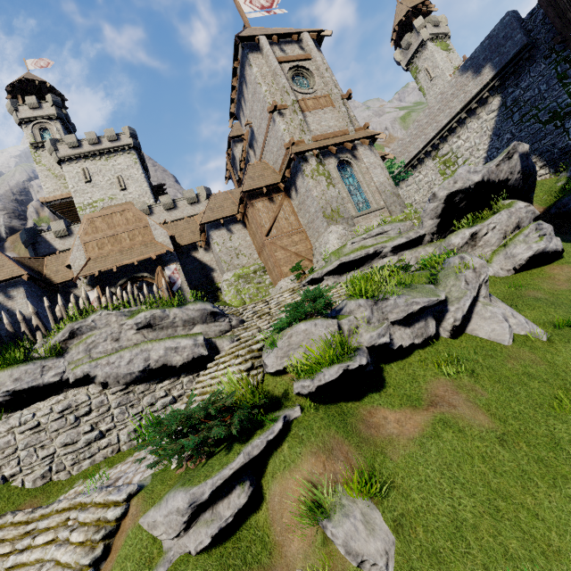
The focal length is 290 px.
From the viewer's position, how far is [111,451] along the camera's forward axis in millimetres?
9914

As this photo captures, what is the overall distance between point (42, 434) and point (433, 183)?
33440 millimetres

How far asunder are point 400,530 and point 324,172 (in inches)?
682

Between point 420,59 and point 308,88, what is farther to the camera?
point 420,59

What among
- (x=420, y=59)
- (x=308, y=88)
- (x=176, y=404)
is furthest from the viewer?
(x=420, y=59)

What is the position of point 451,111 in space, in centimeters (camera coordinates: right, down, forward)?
(1408, -1468, 2416)

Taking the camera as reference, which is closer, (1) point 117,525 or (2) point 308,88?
(1) point 117,525

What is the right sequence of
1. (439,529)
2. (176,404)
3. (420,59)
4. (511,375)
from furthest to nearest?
(420,59)
(176,404)
(511,375)
(439,529)

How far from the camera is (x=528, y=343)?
796 cm

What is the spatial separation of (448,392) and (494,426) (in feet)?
3.48

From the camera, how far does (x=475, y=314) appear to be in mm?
8570

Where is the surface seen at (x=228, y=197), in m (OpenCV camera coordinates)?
(-4.72, -7.32, 23.77)

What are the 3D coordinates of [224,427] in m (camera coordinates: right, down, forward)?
(-1.16, 2.70, 5.43)

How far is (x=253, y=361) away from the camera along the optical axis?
8078 millimetres

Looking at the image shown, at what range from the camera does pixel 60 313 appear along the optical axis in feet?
44.7

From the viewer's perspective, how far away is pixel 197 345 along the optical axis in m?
11.6

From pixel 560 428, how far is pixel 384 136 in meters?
18.9

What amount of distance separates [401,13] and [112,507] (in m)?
70.0

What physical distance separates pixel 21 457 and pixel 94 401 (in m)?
2.35

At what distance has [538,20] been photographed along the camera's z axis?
18.0m

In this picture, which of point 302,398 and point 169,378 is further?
point 169,378

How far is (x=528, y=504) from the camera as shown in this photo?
193 inches

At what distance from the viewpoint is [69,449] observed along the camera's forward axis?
31.3 ft
